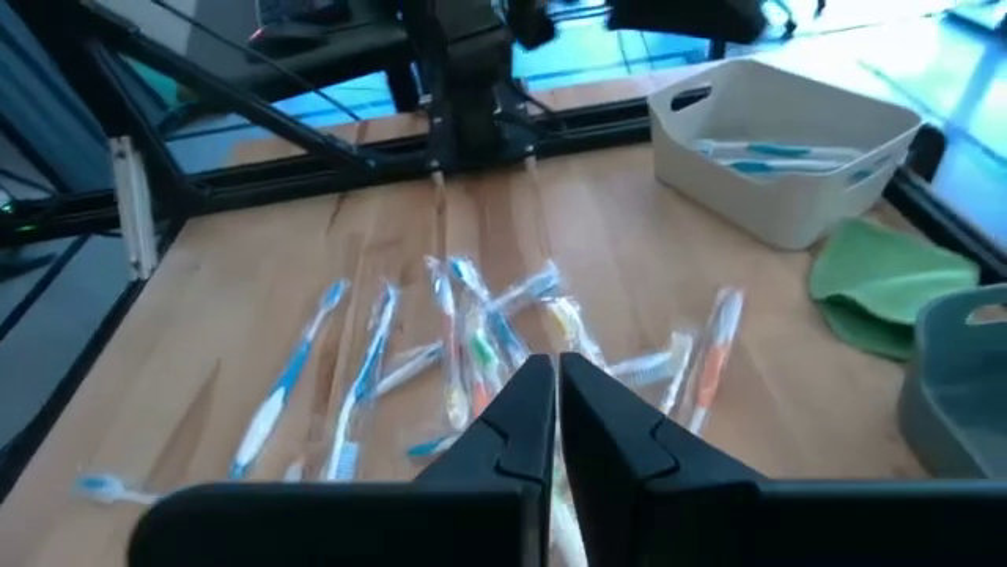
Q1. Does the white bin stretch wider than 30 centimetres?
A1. no

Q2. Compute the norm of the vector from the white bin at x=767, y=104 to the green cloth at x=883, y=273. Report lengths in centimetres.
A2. 22.6 centimetres

